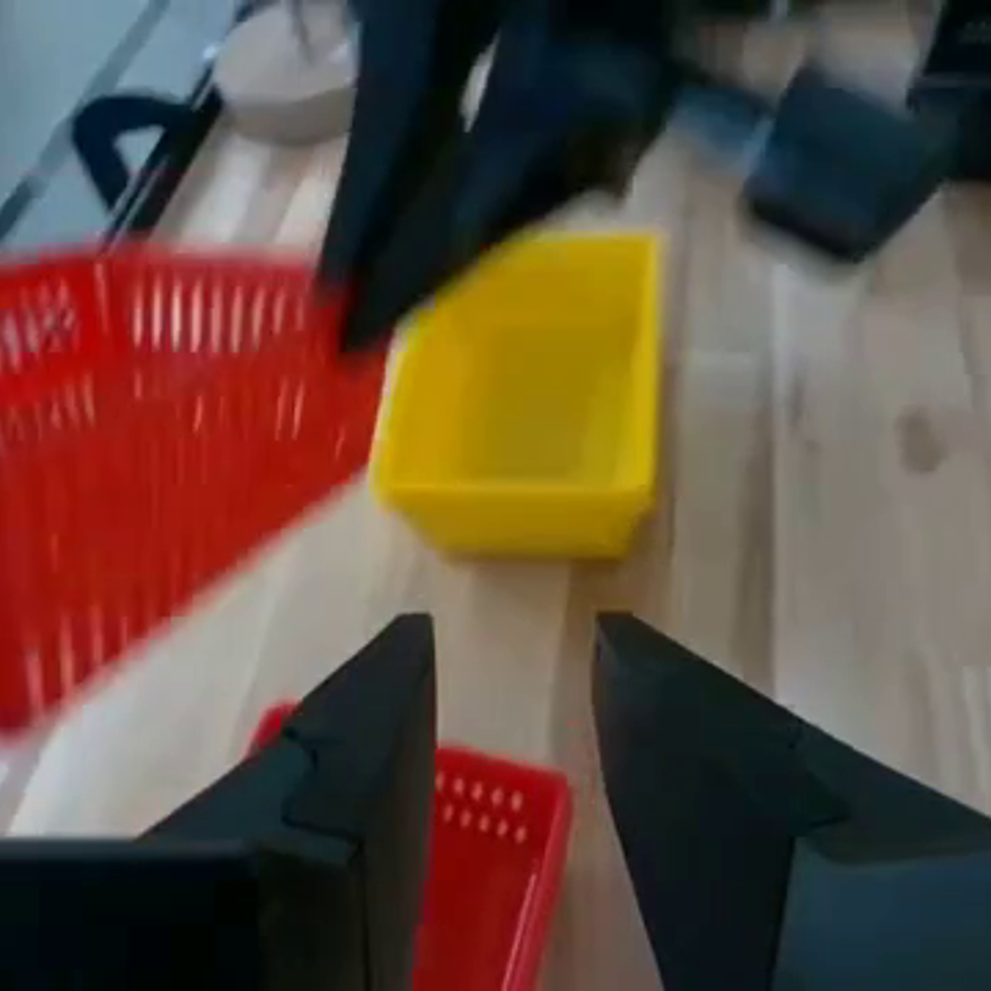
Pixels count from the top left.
Query: The red basket at (499,824): still ahead of the fingertips after they advance 40 cm in the direction they face? (Y/N)
Result: N
Query: If the end effector travels 63 cm straight along where it's pointed, does it stop short of the yellow basket at (518,430)? (Y/N)
Result: N
Query: image from the wrist: is it up or down to get on the red basket at (499,824)
Result: Down
